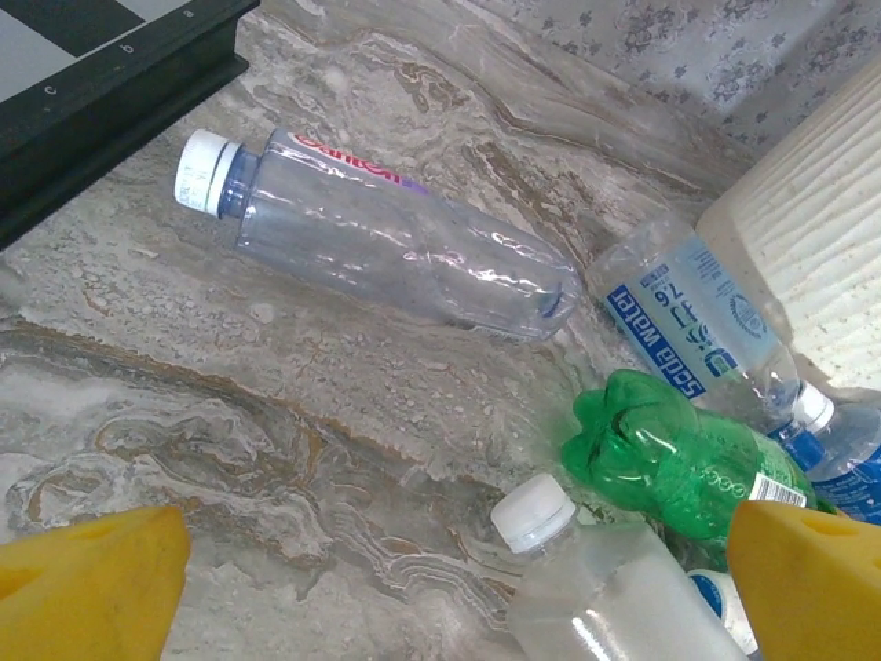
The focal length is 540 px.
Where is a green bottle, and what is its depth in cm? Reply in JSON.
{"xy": [662, 457], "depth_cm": 22.8}
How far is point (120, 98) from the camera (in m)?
0.217
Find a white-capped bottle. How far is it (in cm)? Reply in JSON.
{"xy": [328, 216], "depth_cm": 21.7}
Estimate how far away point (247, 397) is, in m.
0.216
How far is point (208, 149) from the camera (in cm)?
21.1
